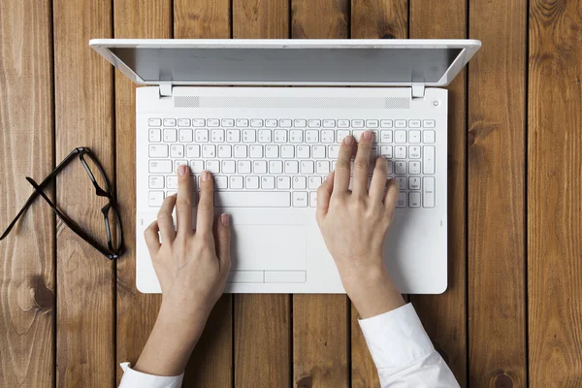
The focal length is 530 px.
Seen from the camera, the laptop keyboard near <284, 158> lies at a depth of 0.61m.
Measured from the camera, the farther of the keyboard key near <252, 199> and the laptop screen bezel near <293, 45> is the keyboard key.
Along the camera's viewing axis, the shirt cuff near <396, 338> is 0.58m out.
